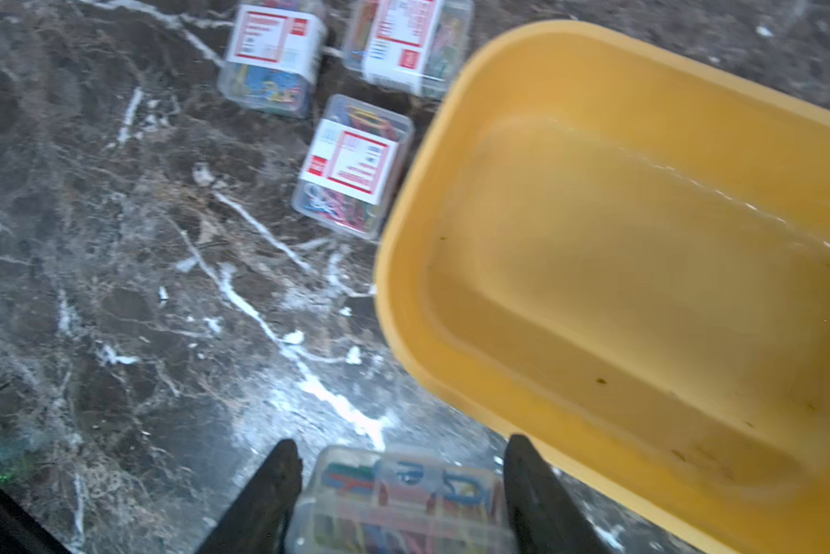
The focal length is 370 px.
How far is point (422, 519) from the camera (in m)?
0.074
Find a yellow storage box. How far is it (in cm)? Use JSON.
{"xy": [453, 108], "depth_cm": 16.4}
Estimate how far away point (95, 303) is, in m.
0.248
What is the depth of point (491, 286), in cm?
21.2
